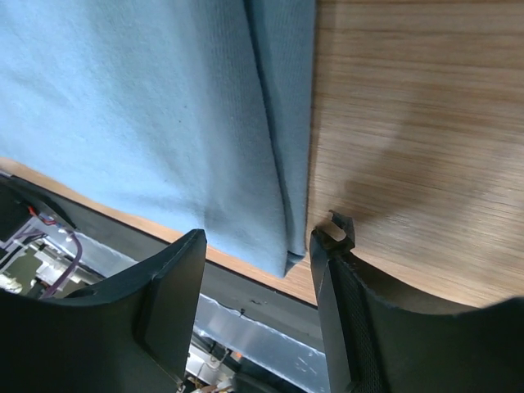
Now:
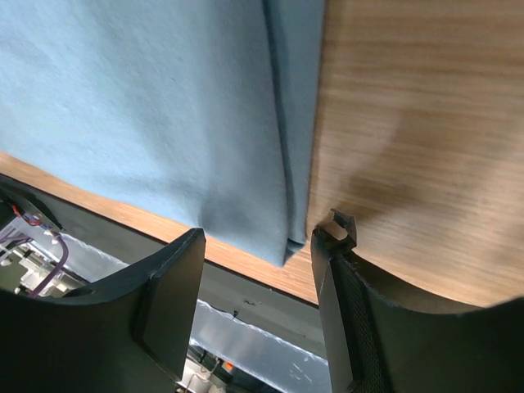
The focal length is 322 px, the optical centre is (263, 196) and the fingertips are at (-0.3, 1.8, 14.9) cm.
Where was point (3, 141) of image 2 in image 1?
[21, 156]
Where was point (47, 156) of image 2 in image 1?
[64, 173]
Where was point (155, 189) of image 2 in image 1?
[165, 206]
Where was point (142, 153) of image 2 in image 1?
[152, 177]
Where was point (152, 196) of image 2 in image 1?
[162, 212]
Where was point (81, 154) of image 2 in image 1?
[96, 174]
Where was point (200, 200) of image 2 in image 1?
[203, 217]
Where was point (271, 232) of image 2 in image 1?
[272, 249]
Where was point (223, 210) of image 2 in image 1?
[225, 225]
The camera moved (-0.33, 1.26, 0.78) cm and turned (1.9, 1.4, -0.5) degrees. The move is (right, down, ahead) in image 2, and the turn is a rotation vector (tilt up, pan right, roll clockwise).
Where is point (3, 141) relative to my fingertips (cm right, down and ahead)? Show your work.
In image 1: (21, 156)
Lens distortion: small
Without the rotation = (21, 156) rotated by (-1.9, -1.4, 0.5) degrees = (10, 164)
Parallax in y = 164 - 141 = 23 px
Pixels from centre = 164 - 196 = -32 px
Depth = (focal length * move down - pixels from centre * move ahead) / parallax = (322 * 1.26 - (-32) * 0.78) / 23 = (405.72 - (-24.96)) / 23 = 430.68 / 23 = 18.7 cm
Right of the camera ≈ -15.3 cm
Down from the camera ≈ -3.2 cm
Offset = (right, down, depth) - fingertips = (-15.3, -3.2, 18.7) - (-0.3, 1.8, 14.9) = (-15.0, -5.0, 3.8) cm
Would closing now pinch that exact spot? no
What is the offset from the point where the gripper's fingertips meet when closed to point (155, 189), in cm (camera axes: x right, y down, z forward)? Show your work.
In image 1: (165, 206)
Lens distortion: small
Without the rotation = (165, 206) rotated by (-1.9, -1.4, 0.5) degrees = (156, 216)
Parallax in y = 216 - 189 = 27 px
Pixels from centre = 216 - 196 = 20 px
Depth = (focal length * move down - pixels from centre * move ahead) / parallax = (322 * 1.26 - 20 * 0.78) / 27 = (405.72 - 15.6) / 27 = 390.12 / 27 = 14.4 cm
Right of the camera = (x - centre x) * depth / focal length = (155 - 263) * 14.4 / 322 = -4.8 cm
Down from the camera = (y - centre y) * depth / focal length = (189 - 196) * 14.4 / 322 = -0.3 cm
Offset = (right, down, depth) - fingertips = (-4.8, -0.3, 14.4) - (-0.3, 1.8, 14.9) = (-4.5, -2.1, -0.5) cm
Would closing now pinch that exact spot? maybe
